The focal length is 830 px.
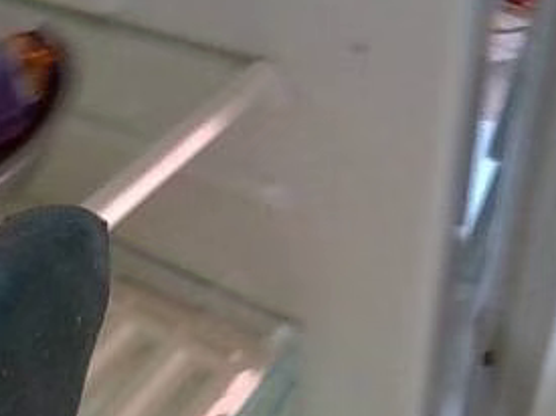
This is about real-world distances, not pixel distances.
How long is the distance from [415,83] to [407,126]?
2.3cm

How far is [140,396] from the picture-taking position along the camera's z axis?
1.392ft

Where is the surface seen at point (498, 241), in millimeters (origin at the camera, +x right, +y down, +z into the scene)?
(100, 15, 370)

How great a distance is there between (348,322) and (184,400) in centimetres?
10.1

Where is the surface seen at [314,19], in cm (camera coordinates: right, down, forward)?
(1.5, -7.9, 34.1)

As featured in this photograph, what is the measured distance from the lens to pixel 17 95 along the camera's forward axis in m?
0.305

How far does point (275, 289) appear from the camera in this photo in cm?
47.5

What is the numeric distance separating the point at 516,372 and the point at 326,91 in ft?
0.582

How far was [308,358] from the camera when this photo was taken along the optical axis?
0.499 meters

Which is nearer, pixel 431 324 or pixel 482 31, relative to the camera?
pixel 482 31

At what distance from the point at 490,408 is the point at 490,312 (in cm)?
7.7

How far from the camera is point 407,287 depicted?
1.376 feet

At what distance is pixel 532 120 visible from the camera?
0.320m

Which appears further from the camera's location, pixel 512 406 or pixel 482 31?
pixel 512 406

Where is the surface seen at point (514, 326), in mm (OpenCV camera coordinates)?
(115, 58, 396)

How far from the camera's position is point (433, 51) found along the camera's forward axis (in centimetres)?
32.4

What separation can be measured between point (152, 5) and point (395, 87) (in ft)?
0.395

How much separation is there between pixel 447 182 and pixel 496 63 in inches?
2.61

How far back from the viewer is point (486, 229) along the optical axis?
37.0 centimetres

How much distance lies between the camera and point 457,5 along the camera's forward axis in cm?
30.5
